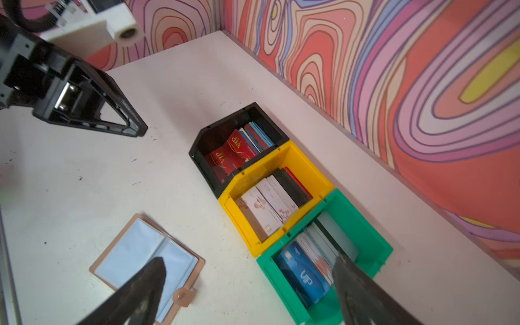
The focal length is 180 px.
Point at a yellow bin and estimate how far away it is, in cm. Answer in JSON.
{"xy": [288, 156], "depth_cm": 39.3}
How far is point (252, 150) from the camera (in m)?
0.41
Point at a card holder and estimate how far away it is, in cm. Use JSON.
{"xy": [156, 240], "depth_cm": 33.3}
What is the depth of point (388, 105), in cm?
42.6
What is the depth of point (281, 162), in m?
0.40
